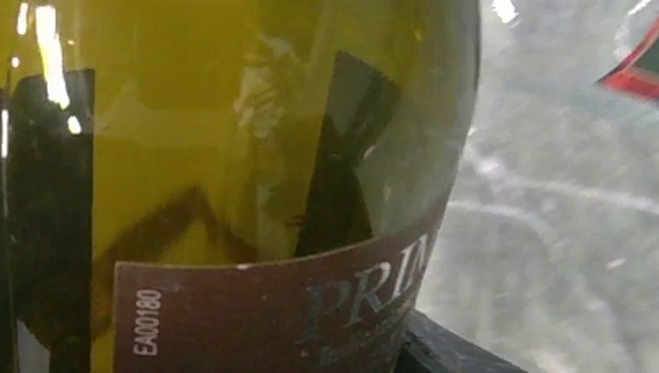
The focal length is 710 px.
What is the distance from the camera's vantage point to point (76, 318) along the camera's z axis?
0.066 metres

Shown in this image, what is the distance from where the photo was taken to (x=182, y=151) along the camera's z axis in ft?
0.208

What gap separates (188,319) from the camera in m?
0.067

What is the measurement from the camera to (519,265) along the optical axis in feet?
1.505

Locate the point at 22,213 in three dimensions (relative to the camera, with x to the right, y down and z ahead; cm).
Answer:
(-2.9, 0.3, 6.3)

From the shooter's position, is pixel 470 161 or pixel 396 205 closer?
pixel 396 205

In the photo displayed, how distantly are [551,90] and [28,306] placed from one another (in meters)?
0.279

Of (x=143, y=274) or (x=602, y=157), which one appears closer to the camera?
(x=143, y=274)

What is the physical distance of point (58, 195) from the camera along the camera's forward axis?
0.204ft

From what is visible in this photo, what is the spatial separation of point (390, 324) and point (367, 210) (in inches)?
0.66

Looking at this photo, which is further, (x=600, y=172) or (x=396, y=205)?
(x=600, y=172)

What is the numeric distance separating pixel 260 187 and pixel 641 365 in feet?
1.216

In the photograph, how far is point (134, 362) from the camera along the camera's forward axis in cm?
6.8

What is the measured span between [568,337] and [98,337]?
0.395 m

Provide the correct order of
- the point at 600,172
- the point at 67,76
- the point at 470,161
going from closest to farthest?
the point at 67,76
the point at 600,172
the point at 470,161

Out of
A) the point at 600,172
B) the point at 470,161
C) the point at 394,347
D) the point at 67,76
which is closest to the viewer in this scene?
the point at 67,76

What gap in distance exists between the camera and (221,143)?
2.54 inches

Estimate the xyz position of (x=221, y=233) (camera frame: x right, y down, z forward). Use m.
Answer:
(-0.010, 0.004, 0.066)

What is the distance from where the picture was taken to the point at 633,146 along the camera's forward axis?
415 mm

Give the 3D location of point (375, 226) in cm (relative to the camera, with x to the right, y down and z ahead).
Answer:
(0.4, 0.4, 7.7)

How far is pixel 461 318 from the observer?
487mm

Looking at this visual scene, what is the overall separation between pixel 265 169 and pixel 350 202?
1.1cm
